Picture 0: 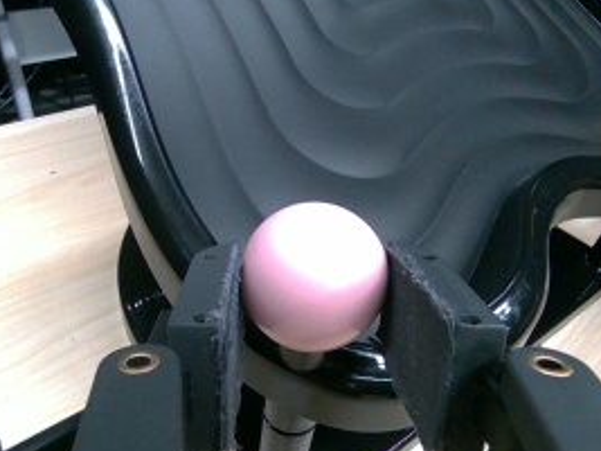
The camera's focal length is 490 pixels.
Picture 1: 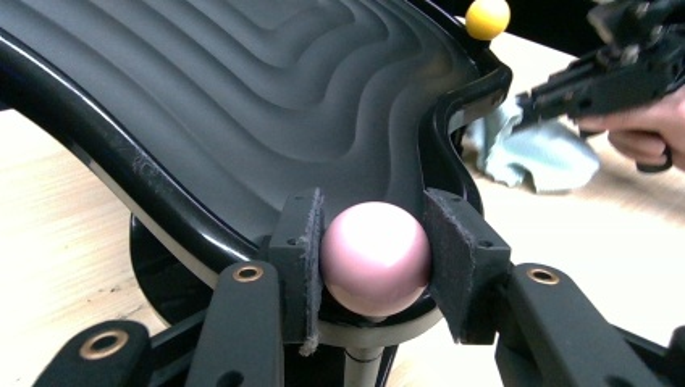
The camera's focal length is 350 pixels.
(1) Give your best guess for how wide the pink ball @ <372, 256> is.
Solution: 0.028 metres
